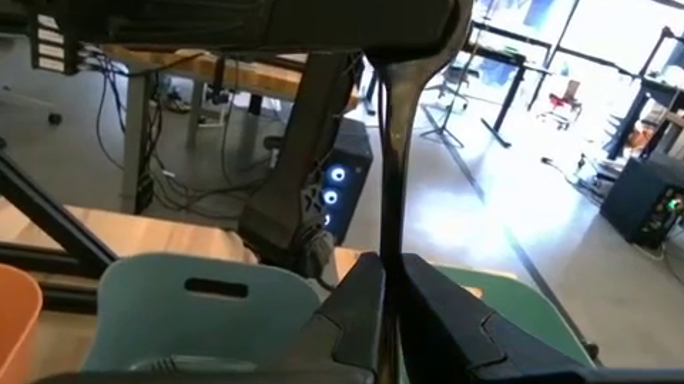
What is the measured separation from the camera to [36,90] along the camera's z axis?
2.788 meters

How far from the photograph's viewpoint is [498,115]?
15.808 feet

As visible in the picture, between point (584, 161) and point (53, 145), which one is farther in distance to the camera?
point (584, 161)

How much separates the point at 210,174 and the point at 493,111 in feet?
11.447

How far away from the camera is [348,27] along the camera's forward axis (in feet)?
0.322

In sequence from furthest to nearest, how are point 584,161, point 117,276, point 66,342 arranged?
point 584,161, point 66,342, point 117,276

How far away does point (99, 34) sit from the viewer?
103 millimetres

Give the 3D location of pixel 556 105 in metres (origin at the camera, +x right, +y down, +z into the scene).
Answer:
(2.215, -0.890, 4.749)

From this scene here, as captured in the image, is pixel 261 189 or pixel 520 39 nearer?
pixel 261 189

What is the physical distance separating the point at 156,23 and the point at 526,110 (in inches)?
205.99

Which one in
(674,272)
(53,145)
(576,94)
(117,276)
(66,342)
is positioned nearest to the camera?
(117,276)

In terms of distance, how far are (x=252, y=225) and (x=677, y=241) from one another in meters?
3.794

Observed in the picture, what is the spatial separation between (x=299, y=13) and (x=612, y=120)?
16.738ft

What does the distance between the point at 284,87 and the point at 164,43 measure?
1.373m

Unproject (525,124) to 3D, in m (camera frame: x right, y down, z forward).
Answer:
(1.894, -0.699, 4.768)

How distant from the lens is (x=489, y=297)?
52.3cm

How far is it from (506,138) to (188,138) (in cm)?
326.2

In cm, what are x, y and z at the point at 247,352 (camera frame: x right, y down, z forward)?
(-9.3, 15.7, 45.6)

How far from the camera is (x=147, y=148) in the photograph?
1547 millimetres

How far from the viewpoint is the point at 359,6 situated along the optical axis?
0.316 feet

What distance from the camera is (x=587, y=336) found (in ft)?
6.925

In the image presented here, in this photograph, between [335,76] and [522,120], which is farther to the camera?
[522,120]

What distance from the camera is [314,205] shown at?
18.27 inches
